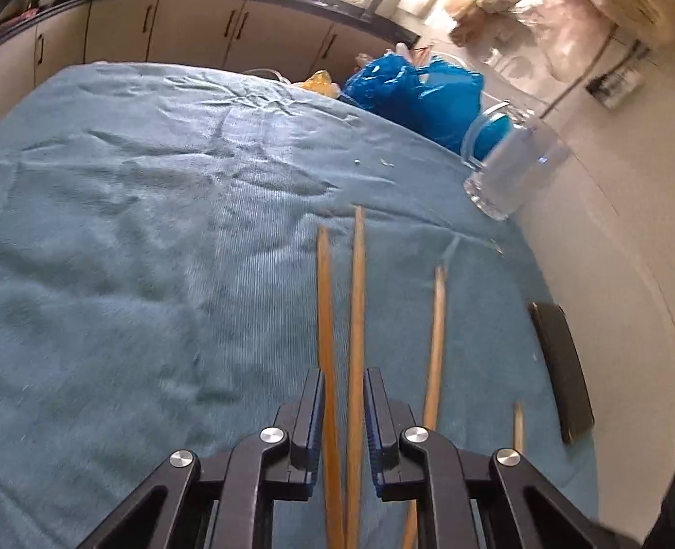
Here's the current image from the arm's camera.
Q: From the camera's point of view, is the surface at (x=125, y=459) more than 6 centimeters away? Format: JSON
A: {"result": true}
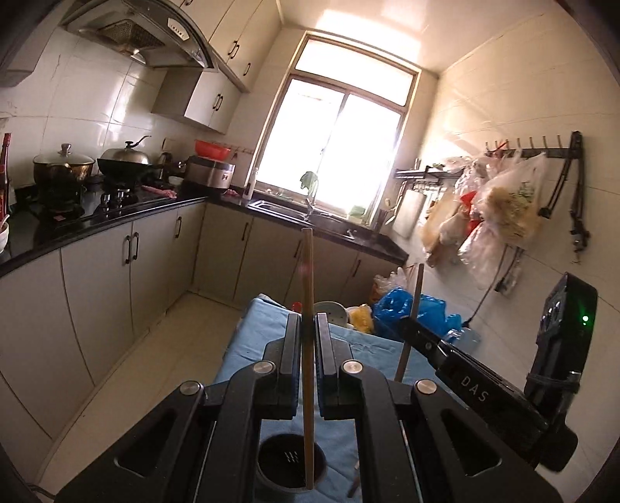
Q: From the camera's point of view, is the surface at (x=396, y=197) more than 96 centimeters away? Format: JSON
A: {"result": true}
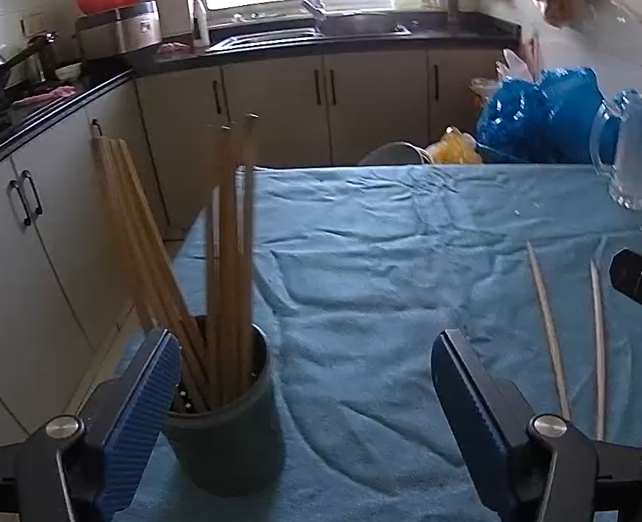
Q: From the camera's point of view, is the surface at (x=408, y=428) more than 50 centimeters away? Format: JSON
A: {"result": false}
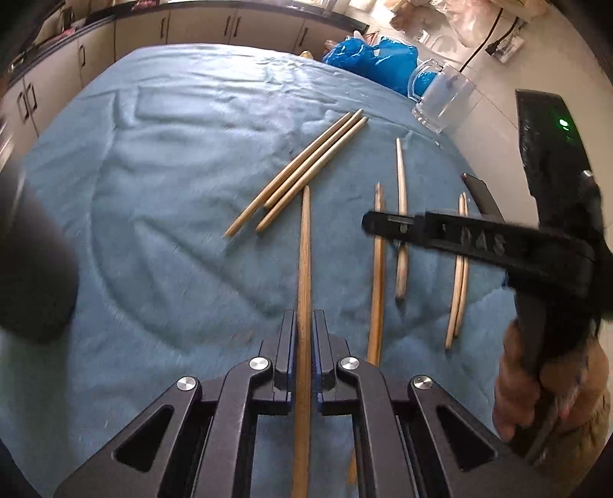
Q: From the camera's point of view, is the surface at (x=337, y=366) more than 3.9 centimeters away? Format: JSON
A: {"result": true}
